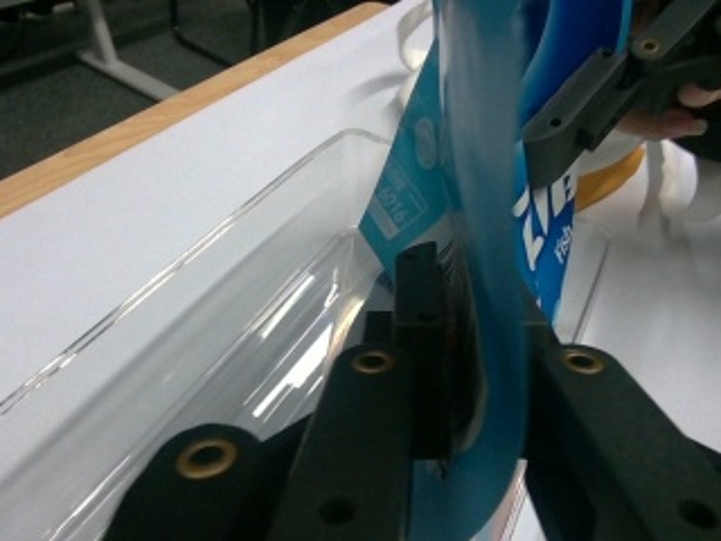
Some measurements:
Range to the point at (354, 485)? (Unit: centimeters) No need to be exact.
Approx. 5 centimeters
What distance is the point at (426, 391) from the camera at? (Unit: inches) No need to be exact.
Approx. 3 inches
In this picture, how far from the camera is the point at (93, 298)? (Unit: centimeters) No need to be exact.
Approx. 29 centimeters
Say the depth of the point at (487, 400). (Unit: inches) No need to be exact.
Approx. 3 inches
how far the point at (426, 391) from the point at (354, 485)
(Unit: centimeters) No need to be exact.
Approx. 3 centimeters
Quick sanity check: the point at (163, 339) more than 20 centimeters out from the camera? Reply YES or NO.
YES
